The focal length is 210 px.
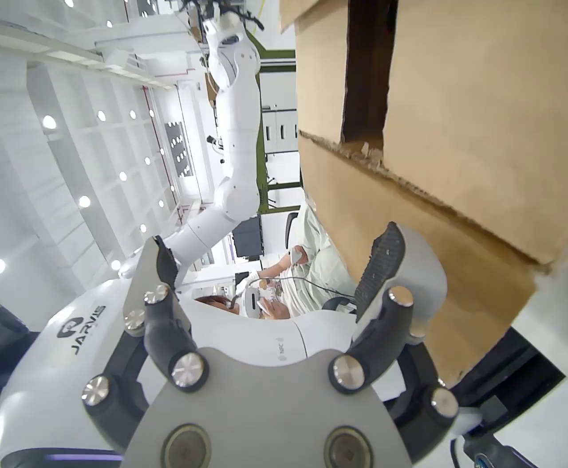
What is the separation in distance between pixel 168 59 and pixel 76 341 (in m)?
7.783

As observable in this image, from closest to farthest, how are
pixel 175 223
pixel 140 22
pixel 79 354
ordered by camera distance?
pixel 79 354 → pixel 140 22 → pixel 175 223

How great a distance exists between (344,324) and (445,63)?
392 mm

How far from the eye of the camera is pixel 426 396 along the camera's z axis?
61 millimetres

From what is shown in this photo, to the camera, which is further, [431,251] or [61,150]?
[61,150]

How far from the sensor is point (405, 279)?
0.077 m

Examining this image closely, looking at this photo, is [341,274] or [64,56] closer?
[341,274]

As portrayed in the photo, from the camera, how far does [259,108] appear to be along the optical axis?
465mm

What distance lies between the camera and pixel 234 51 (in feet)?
1.300

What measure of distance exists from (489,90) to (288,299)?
0.921 m

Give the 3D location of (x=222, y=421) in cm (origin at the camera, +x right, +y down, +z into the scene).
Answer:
(-1.3, 4.5, 4.7)

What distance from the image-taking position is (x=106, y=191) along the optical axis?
498.7 centimetres

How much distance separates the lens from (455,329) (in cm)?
10.8

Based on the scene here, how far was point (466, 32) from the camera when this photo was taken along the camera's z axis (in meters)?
0.073

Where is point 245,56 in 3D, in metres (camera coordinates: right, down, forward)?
(-0.063, -0.339, 0.406)

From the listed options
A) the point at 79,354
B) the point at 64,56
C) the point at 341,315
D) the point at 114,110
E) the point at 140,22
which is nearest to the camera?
the point at 79,354

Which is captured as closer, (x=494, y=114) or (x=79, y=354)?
(x=494, y=114)

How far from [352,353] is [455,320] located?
87mm

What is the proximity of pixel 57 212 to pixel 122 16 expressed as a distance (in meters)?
5.140

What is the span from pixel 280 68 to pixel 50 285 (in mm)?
5608

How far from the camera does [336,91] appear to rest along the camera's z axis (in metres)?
0.198

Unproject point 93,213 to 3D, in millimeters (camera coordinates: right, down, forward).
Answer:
(-4305, -310, 4797)

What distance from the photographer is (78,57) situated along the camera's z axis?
397.3 centimetres
